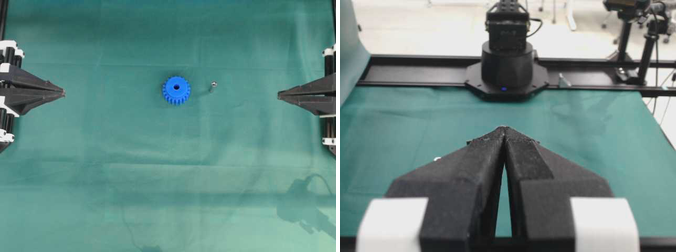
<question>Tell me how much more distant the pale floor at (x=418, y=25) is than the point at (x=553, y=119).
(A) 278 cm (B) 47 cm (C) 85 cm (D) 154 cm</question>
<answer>(A)</answer>
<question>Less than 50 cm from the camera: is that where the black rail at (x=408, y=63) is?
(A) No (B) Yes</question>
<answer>(A)</answer>
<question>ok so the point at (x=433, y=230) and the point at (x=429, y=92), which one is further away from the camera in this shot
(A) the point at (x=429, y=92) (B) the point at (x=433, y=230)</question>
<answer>(A)</answer>
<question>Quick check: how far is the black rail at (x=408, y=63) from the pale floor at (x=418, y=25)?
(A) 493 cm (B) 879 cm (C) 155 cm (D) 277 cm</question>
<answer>(D)</answer>
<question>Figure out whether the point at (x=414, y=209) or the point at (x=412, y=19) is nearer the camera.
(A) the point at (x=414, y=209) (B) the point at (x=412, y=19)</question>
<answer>(A)</answer>
